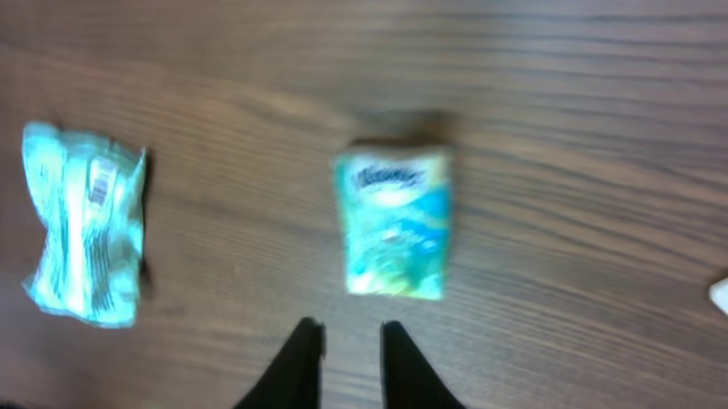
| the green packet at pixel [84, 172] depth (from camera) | 0.215m |
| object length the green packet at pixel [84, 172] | 0.122m |
